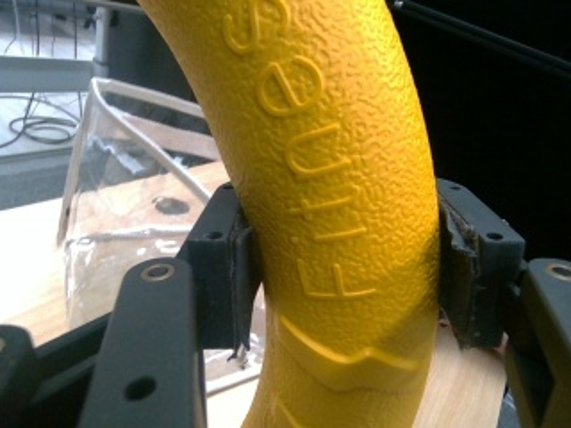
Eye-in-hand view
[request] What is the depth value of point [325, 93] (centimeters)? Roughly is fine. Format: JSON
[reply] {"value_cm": 7}
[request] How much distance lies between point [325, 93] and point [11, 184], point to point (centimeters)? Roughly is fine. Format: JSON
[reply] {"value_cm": 186}
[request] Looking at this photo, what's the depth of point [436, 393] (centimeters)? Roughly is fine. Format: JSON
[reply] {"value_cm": 44}
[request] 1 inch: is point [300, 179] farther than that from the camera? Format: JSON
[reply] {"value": true}
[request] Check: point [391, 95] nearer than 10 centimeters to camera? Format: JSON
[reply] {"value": true}
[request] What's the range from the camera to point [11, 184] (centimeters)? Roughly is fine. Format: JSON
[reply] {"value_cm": 159}
